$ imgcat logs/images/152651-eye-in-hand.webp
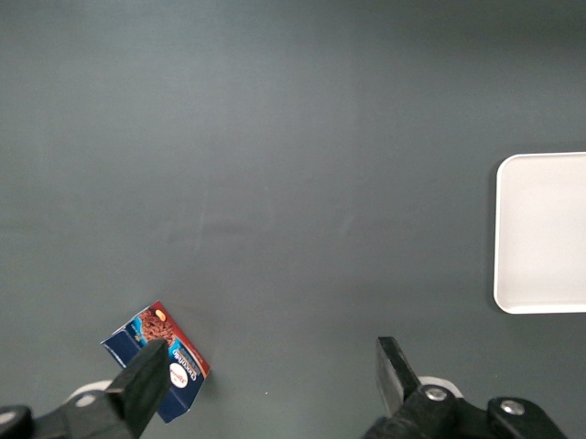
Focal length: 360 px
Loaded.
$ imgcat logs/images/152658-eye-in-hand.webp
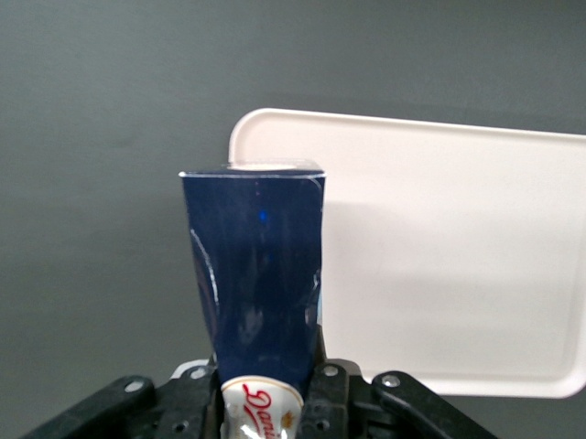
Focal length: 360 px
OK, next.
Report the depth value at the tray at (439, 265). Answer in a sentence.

The distance from the camera to the tray at (439, 265) is 0.356 m.

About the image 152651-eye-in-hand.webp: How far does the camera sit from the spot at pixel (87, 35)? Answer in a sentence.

Seen from the camera, the spot at pixel (87, 35) lies at a depth of 0.578 m.

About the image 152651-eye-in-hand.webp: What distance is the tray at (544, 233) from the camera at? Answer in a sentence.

The camera sees the tray at (544, 233) at a depth of 0.586 m.

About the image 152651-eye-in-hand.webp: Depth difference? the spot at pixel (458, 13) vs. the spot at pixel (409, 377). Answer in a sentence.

Taking the spot at pixel (409, 377) as the reference, the spot at pixel (458, 13) is farther away by 0.443 m.

